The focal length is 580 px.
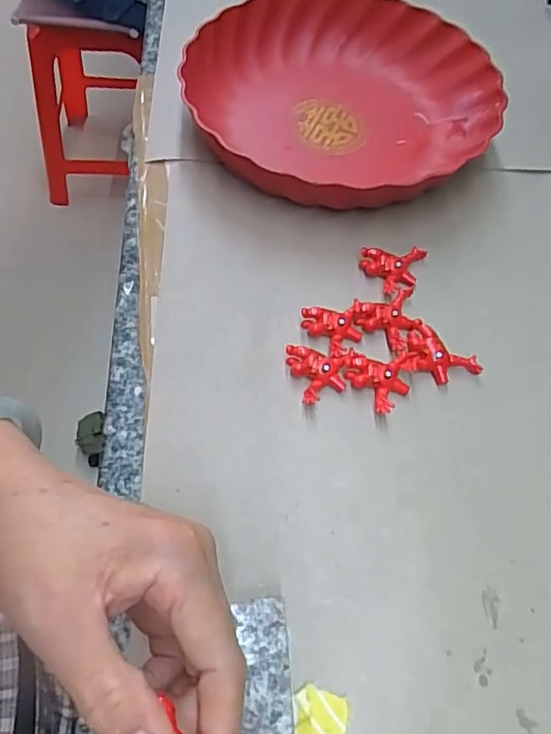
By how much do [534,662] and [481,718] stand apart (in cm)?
3.9

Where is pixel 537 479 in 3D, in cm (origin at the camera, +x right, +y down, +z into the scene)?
(15.0, 6.5, 35.4)

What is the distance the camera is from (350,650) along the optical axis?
0.293 meters

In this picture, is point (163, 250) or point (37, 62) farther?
point (37, 62)

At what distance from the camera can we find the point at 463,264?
43.5 cm

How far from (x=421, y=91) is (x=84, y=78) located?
1.284m

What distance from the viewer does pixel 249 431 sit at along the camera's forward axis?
34.7cm

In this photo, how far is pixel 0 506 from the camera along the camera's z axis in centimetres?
20.6

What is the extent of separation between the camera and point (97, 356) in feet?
6.396

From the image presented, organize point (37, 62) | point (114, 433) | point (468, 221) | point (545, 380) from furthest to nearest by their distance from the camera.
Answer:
point (37, 62)
point (468, 221)
point (545, 380)
point (114, 433)

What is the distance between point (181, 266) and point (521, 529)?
0.267m

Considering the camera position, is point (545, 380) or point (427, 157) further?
point (427, 157)

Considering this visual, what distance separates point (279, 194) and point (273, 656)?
300mm

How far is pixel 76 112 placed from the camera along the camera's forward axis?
159.7cm

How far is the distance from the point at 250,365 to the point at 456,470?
13.7 cm

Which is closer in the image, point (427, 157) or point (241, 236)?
point (241, 236)

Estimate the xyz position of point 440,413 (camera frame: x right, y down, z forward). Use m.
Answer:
(0.100, 0.028, 0.369)

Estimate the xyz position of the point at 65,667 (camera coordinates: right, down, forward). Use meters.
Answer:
(-0.066, 0.093, 0.176)

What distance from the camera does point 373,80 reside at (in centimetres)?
53.9

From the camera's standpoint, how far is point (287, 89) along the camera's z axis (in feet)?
1.697

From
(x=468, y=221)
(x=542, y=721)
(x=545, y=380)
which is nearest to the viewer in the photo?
(x=542, y=721)

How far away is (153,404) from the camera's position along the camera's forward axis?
0.352m

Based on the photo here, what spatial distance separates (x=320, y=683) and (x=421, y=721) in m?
0.048
